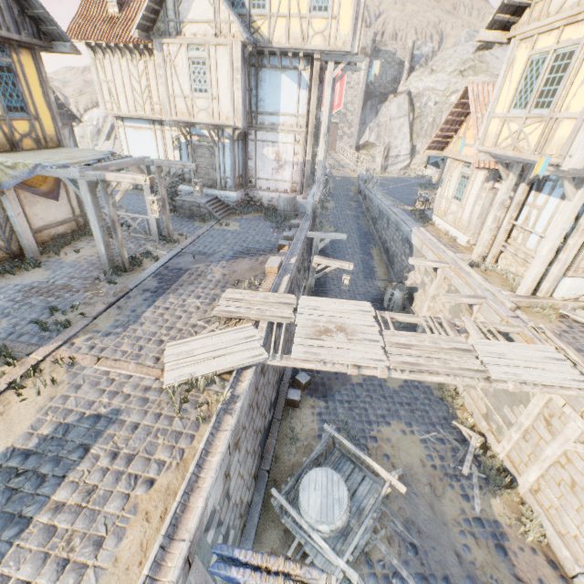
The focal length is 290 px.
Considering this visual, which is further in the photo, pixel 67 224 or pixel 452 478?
pixel 67 224

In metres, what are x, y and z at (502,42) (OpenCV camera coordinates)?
(6.40, -7.59, 8.88)

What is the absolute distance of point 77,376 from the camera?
5.68 meters

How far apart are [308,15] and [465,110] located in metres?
7.82

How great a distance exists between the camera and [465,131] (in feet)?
44.3

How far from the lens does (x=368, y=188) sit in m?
22.7

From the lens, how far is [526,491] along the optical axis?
7.28 m

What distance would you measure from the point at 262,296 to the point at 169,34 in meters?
12.8

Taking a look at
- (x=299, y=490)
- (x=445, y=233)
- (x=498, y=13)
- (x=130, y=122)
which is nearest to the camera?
(x=299, y=490)

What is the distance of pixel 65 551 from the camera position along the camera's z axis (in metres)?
3.48

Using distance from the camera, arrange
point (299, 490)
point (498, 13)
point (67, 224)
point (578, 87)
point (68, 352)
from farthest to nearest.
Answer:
point (67, 224) → point (498, 13) → point (578, 87) → point (68, 352) → point (299, 490)

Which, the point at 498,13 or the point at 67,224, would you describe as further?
the point at 67,224

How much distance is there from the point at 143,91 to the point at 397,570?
67.7ft

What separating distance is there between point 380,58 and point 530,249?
45.8 meters

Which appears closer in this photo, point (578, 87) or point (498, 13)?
point (578, 87)

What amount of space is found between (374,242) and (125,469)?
18.5 metres

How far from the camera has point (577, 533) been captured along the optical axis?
6.11 metres

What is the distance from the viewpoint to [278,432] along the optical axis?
845 centimetres

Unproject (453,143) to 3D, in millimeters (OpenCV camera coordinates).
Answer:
(7991, -7316, 14406)

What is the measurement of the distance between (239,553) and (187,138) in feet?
51.4

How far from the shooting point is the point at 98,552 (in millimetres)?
3494

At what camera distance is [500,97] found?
9039 millimetres

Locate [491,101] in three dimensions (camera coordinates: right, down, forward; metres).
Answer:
(6.44, -6.15, 9.44)
